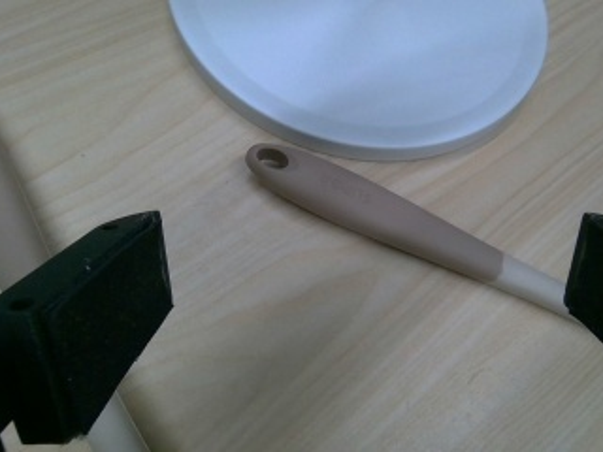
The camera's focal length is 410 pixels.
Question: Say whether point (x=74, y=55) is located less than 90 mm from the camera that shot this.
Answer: no

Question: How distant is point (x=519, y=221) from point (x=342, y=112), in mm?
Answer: 101

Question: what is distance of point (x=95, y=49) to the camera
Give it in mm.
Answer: 206

